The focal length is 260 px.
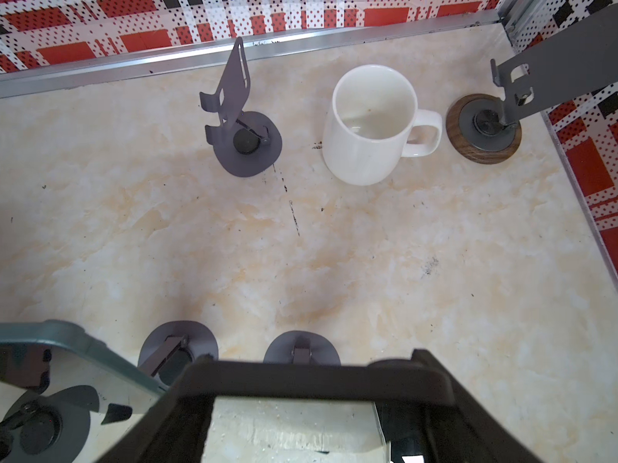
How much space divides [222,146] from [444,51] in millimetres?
333

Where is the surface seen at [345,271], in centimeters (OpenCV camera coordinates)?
(4.2, 4.2, 29.4)

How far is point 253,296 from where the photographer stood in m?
0.29

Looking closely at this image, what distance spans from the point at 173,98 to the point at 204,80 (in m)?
0.05

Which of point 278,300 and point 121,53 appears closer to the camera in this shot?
point 278,300

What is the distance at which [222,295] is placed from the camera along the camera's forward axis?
28.9 cm

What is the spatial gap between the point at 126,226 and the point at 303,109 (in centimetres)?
25.5

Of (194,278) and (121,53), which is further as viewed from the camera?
(121,53)

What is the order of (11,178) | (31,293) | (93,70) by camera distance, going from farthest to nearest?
1. (93,70)
2. (11,178)
3. (31,293)

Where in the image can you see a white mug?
(373, 124)

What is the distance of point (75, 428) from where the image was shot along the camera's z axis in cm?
26.3

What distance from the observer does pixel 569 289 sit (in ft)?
0.94

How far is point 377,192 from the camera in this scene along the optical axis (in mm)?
314

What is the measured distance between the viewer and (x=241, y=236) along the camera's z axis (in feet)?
1.00

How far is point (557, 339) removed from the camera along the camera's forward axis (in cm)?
27.6

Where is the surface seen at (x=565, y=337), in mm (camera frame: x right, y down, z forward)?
(277, 107, 276)

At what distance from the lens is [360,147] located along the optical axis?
24.1cm

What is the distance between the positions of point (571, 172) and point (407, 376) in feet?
1.60
